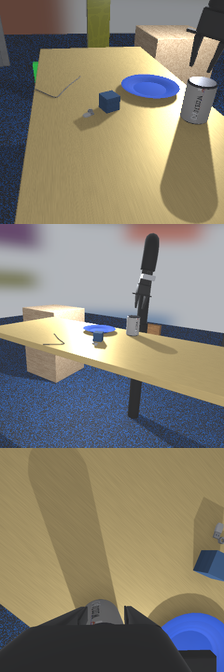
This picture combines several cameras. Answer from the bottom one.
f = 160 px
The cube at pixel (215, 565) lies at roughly 28.2 cm from the camera.
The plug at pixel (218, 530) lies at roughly 31.8 cm from the camera.
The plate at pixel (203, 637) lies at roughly 33.1 cm from the camera.
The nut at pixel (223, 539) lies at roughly 32.7 cm from the camera.
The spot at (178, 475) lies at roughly 31.3 cm from the camera.
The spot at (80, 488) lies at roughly 29.5 cm from the camera.
